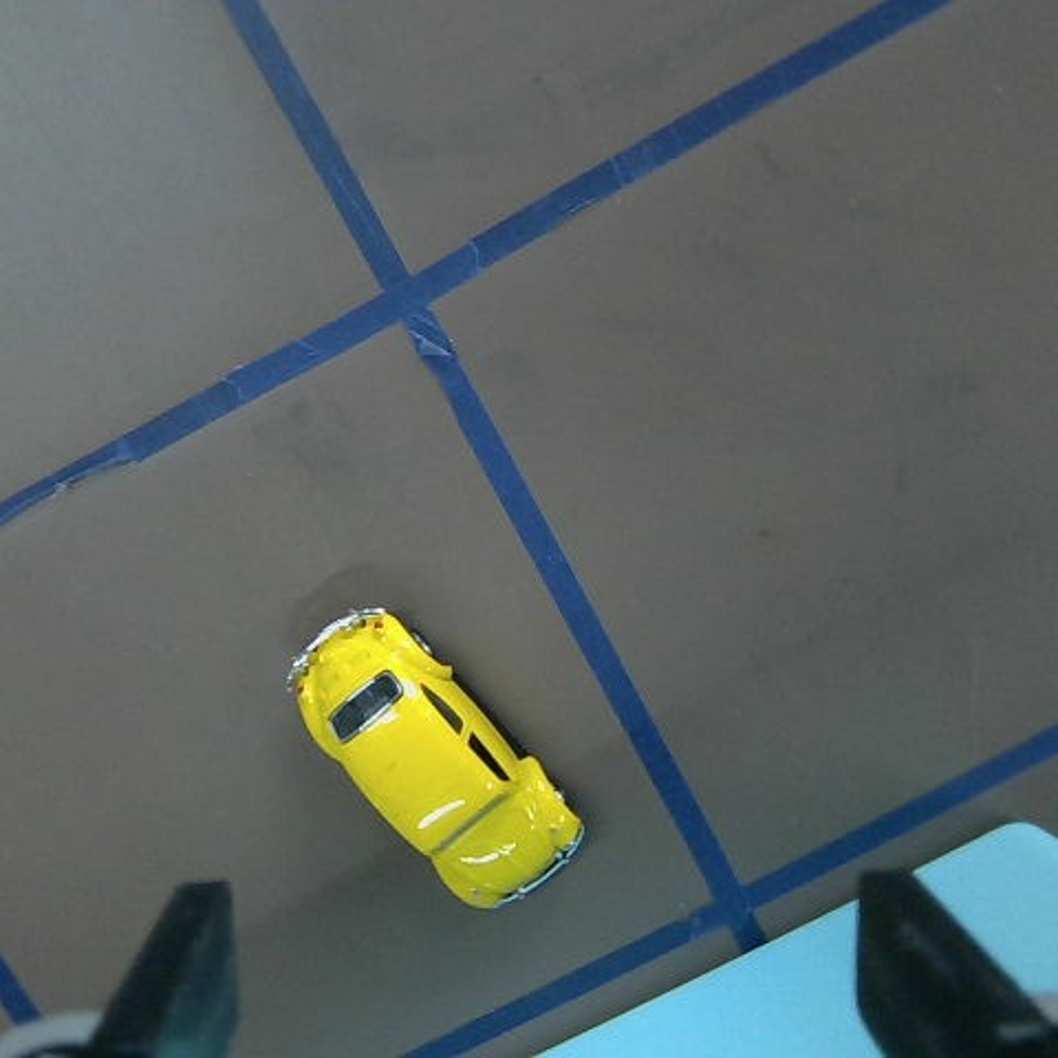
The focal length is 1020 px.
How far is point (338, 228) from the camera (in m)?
0.320
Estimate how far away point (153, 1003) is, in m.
0.112
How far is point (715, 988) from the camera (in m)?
0.344
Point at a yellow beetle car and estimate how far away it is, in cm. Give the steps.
Location: (386, 710)
Endpoints: (320, 636), (543, 880)
Apparent size = √((543 − 320)² + (880 − 636)²) = 331 px
Actual size ≈ 11.0 cm
Depth = focal length × actual size ÷ apparent size = 1020 × 11.0 ÷ 331 = 33.9 cm
